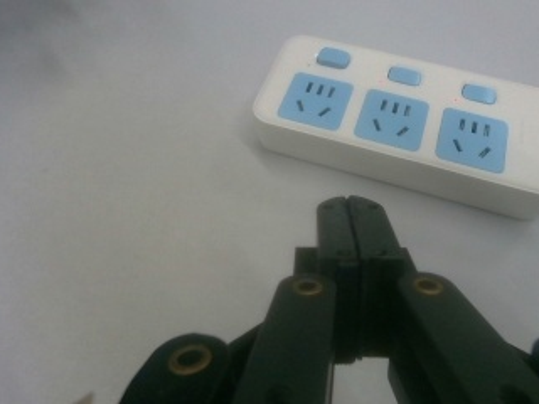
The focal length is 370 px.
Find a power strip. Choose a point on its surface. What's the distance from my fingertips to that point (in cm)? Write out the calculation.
Where the fingertips would meet: pixel (343, 223), depth ≈ 11.2 cm
Power strip: pixel (413, 122), depth ≈ 19.2 cm
Forward = object depth - fingertip depth = 19.2 - 11.2 = 8.0 cm
Right of the fingertips ≈ 4.3 cm
Down from the fingertips ≈ -4.8 cm
Total distance = √(forward² + right² + down²) = √(8.0² + 4.3² + (-4.8)²) = 10.3 cm
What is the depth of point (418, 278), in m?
0.076
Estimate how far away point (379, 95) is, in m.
0.200
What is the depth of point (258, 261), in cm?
18.9
